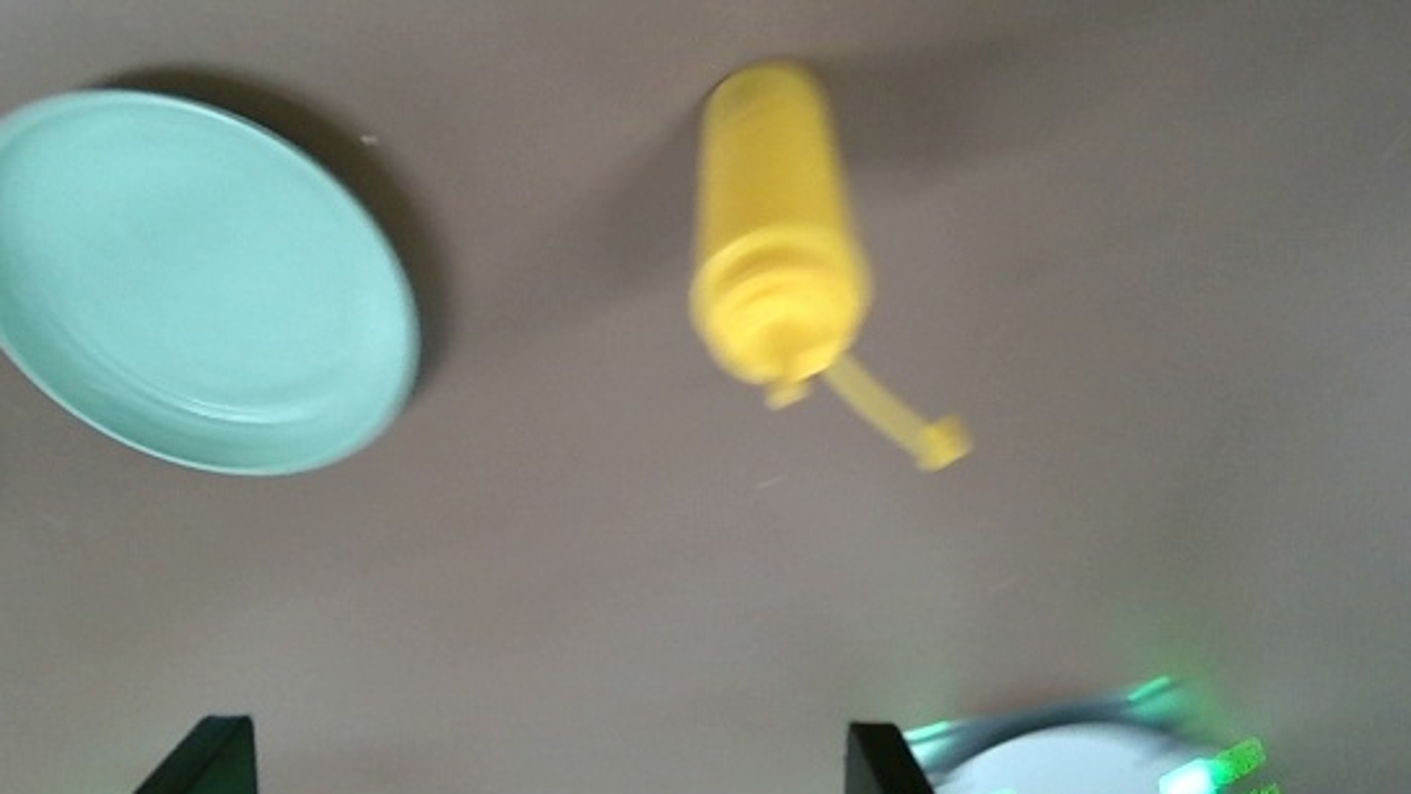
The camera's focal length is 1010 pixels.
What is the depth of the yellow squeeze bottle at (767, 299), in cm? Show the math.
Physical size ≈ 5.1 cm
Opposite edges: (699, 329), (864, 259)
Apparent size = sqrt((864 - 699)^2 + (329 - 259)^2) = 179 px
Depth = focal length * physical size / apparent size = 1010 * 5.1 / 179 = 28.8 cm
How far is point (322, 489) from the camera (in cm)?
54.4
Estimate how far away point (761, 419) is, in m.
0.491
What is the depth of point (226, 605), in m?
0.614
